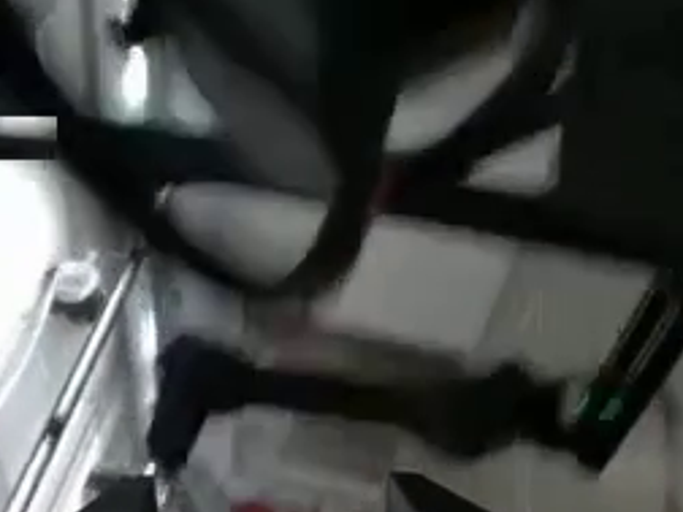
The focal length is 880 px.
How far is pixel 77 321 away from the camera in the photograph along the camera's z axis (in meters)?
3.907

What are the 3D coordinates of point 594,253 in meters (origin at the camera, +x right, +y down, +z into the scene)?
(0.162, 0.000, 0.616)

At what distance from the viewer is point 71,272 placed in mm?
3997

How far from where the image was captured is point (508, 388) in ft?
2.571

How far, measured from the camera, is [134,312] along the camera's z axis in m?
3.964

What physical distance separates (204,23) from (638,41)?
0.085m

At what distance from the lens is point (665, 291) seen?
67.8cm

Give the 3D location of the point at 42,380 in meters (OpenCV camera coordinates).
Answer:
(-1.333, 0.548, 3.729)

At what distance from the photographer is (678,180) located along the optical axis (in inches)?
5.45

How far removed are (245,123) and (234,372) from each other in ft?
1.892

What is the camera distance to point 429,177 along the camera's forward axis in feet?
1.991

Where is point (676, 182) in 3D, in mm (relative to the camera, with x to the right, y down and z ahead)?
(47, -10, 139)

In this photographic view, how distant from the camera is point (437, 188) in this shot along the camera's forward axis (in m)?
0.610

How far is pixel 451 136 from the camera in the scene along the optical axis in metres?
0.605

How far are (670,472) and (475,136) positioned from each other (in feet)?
0.924
